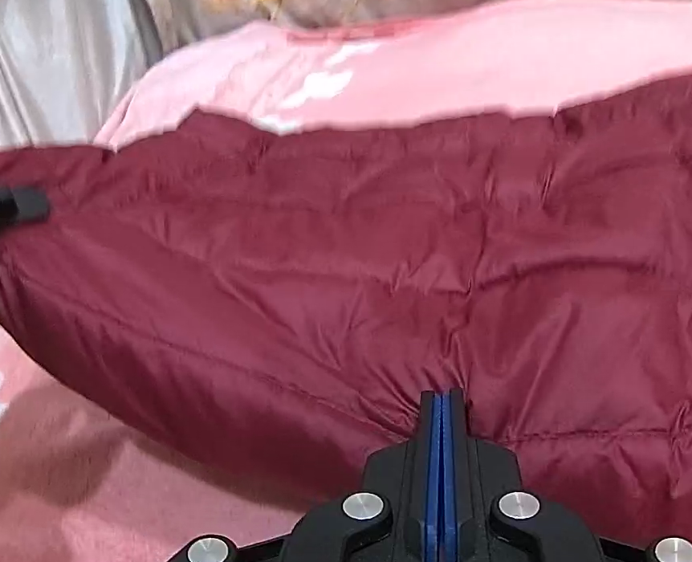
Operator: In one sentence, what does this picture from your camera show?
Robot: It shows a black and blue gripper at a maroon padded fabric item held over pink and white cloth.
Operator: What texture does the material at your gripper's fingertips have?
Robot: It is smooth, slightly shiny and puffy, with stitched quilting lines and wrinkles.
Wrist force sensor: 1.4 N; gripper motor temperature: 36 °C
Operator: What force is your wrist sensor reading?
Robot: 1.4 N
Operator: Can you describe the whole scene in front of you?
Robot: A puffy maroon quilted item, possibly a jacket, is stretched across the view above a pink and white fabric surface. A black gripper with blue-lined fingers reaches in from the bottom and appears to be pinching the material, and another dark object touches it at the left edge. Greyish, shiny fabric is visible in the upper left background.
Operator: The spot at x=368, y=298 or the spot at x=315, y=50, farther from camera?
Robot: The spot at x=315, y=50 is further.
